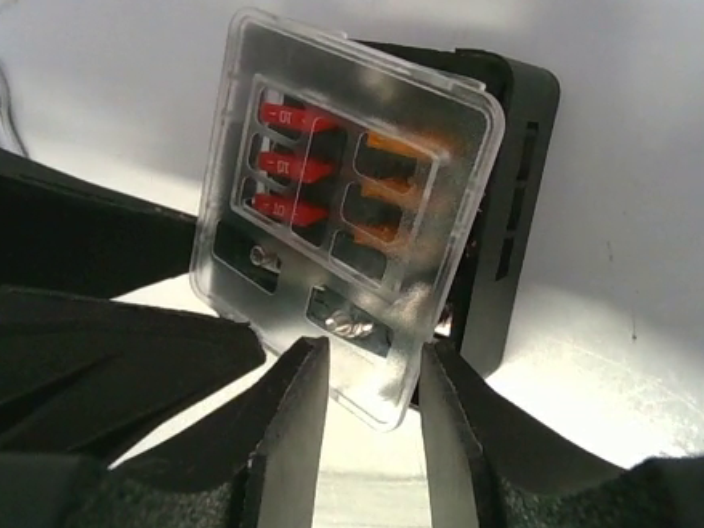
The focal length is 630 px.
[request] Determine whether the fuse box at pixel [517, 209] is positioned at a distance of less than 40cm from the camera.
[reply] Yep
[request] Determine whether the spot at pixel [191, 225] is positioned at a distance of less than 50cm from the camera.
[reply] Yep
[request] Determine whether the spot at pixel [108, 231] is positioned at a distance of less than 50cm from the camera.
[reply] Yep
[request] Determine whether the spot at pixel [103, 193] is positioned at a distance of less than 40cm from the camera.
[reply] Yep
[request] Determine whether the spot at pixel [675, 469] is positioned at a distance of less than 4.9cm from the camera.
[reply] Yep
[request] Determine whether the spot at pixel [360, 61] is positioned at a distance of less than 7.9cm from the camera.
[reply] Nope
